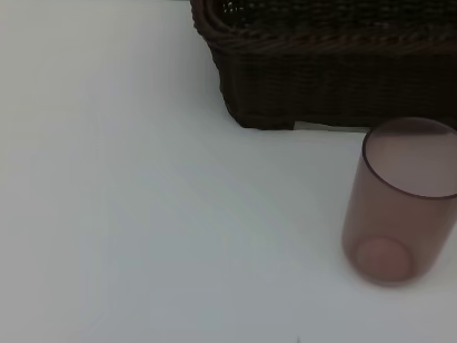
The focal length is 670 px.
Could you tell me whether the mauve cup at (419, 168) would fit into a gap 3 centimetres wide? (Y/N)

N

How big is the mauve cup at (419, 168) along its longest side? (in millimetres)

106 millimetres

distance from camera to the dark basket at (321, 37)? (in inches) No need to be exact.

18 inches

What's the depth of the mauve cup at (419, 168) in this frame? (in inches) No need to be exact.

17 inches

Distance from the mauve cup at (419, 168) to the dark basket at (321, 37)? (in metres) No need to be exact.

0.11 metres

